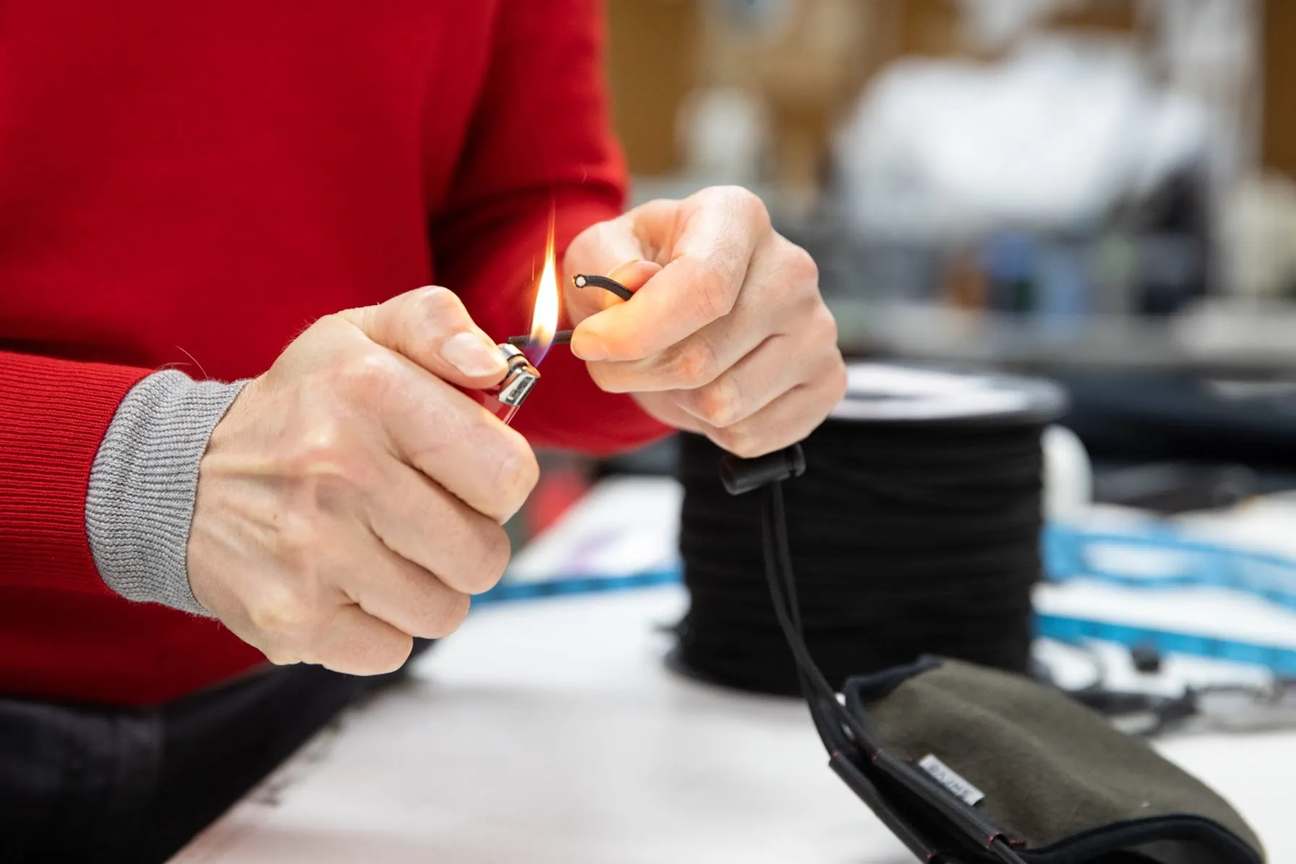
does the black cord spool seen at <876, 536> exceed 40 cm in distance from the camera
Write 1 for yes and 0 for no. -> 1
What depth would a depth sensor at the camera report for the plastic lighter? -> Somewhere near 53.6 cm.
Distance, the spot at pixel <1220, 739> to the spot at pixel <408, 460>? -> roughly 40.7 cm
the depth at the grey knit cuff? -> About 57.0 cm.
